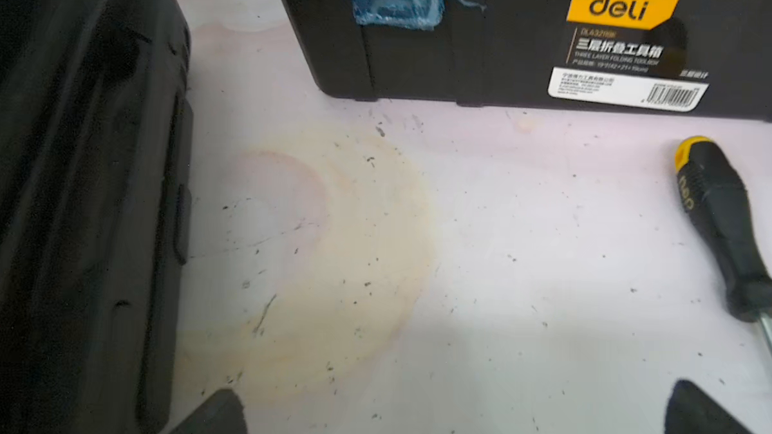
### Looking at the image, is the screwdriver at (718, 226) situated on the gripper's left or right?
It's right for the screwdriver at (718, 226).

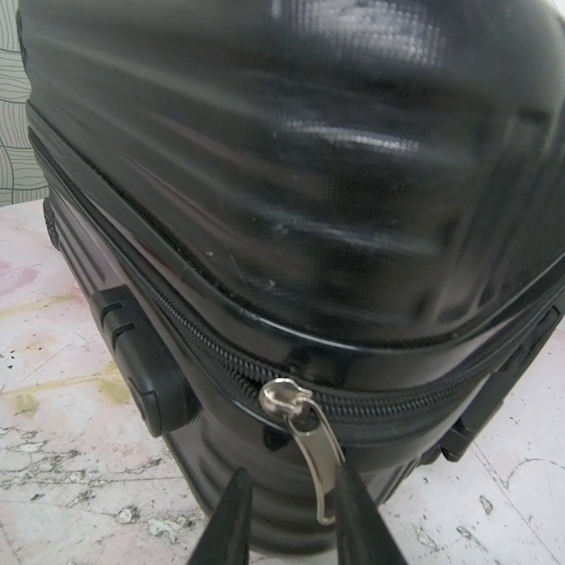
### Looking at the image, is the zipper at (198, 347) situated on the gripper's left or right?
It's left for the zipper at (198, 347).

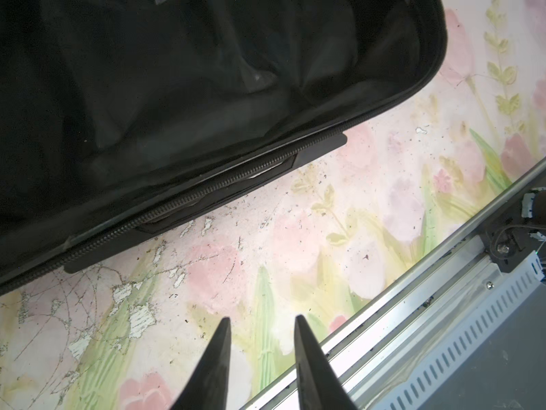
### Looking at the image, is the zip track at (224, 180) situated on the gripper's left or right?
It's left for the zip track at (224, 180).

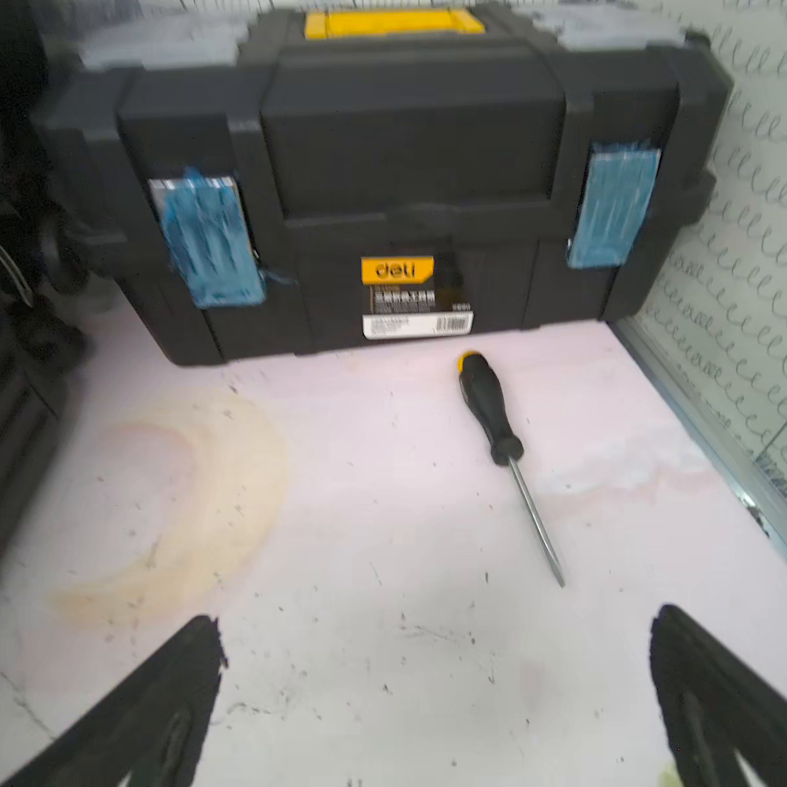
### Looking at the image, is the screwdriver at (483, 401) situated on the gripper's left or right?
It's right for the screwdriver at (483, 401).

